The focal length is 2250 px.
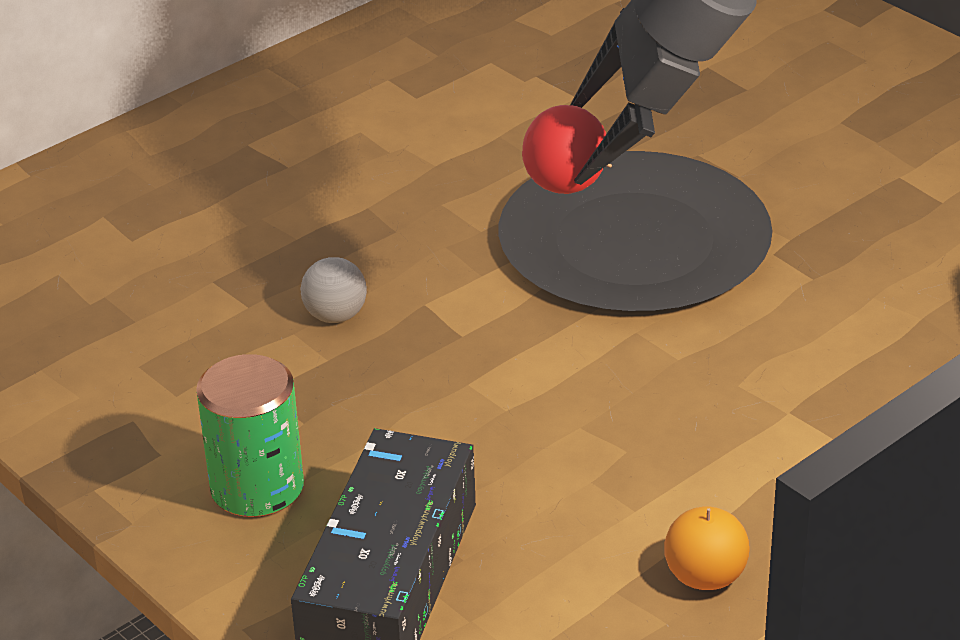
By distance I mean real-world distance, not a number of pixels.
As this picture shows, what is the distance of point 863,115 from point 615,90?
0.800 ft

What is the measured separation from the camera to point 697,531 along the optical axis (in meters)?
1.644

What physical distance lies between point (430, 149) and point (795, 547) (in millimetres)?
1193

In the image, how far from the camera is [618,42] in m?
1.632

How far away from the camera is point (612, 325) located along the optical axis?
192.9cm

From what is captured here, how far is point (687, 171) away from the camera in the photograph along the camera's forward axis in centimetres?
208.6

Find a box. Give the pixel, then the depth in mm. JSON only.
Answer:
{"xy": [388, 541], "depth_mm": 1633}

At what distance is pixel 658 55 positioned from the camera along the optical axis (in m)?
1.571

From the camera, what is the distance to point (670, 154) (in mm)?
2104

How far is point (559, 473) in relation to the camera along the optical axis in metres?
1.782

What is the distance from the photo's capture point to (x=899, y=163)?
6.921 feet

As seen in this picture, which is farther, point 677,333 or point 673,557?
point 677,333

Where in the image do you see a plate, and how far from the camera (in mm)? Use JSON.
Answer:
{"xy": [639, 234], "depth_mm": 2025}

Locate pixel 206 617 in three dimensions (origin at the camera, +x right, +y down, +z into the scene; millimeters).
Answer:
(-203, 221, 1668)

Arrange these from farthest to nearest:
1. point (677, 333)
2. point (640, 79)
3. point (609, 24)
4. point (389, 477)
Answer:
1. point (609, 24)
2. point (677, 333)
3. point (389, 477)
4. point (640, 79)

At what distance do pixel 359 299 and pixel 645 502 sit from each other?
32.7 cm

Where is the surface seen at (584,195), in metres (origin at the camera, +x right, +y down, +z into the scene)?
(0.096, -0.115, 2.072)

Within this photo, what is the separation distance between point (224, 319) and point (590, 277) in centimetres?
32.2

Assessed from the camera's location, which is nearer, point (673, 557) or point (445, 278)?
point (673, 557)
